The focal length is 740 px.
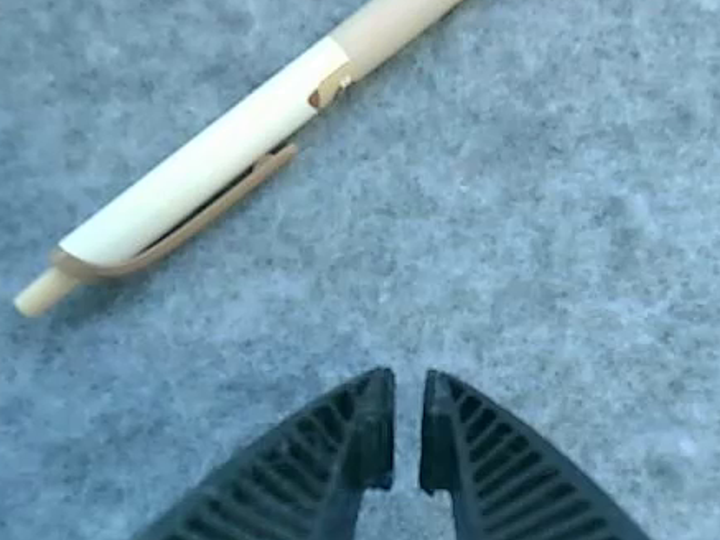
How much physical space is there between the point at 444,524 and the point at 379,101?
3.29 inches

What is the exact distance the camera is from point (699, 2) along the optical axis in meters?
0.149

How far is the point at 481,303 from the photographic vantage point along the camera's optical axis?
0.142 metres

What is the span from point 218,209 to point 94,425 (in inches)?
1.82

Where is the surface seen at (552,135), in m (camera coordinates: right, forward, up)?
(0.039, 0.147, 0.027)

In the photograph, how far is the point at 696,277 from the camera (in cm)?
13.8

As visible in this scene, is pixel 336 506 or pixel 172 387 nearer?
pixel 336 506

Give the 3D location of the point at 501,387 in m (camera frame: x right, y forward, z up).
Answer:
(0.027, 0.139, -0.022)

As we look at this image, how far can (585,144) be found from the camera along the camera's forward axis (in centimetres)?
14.6

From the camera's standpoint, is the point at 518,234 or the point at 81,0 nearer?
the point at 518,234

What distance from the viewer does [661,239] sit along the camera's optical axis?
14.0 cm

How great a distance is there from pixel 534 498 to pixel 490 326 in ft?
0.164

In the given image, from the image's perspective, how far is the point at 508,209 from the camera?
145mm

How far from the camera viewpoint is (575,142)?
0.479 ft

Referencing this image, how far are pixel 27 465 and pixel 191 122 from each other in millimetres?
72

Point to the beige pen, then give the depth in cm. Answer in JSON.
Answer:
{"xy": [290, 106], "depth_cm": 14.5}

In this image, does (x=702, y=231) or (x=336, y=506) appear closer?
(x=336, y=506)

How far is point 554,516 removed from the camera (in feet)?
0.300
